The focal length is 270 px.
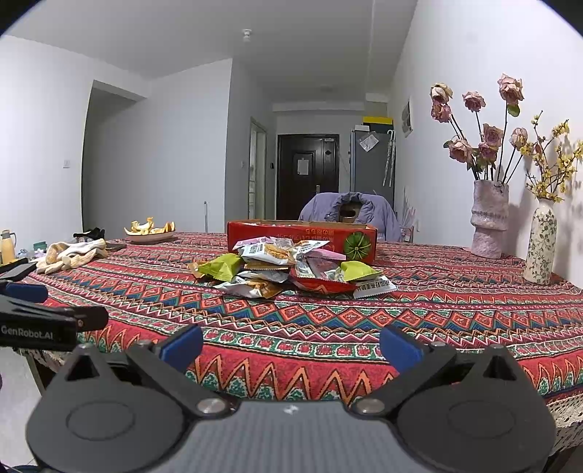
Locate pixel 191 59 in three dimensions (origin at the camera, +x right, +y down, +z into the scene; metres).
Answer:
(-1.278, -2.569, 2.532)

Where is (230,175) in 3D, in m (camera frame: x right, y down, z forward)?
(-0.762, -1.054, 3.108)

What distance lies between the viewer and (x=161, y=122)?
114.76 inches

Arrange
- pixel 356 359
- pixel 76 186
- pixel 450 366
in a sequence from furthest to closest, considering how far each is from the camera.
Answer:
pixel 76 186 → pixel 356 359 → pixel 450 366

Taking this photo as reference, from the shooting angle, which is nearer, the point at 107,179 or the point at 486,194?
the point at 486,194

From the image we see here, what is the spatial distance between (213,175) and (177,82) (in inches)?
58.98

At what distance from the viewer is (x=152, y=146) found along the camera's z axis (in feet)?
9.873

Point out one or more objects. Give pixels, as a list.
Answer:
- box (302, 237)

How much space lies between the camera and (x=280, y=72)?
10.337 ft

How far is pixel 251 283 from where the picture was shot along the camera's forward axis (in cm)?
37.8

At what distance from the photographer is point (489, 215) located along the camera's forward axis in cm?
64.3

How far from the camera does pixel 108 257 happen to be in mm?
578

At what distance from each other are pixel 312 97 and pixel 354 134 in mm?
1770

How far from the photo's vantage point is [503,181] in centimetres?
60.6

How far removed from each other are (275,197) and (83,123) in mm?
3654

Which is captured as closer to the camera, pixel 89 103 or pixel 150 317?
pixel 150 317

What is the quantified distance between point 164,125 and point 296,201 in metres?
2.822

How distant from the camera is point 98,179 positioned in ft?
10.758
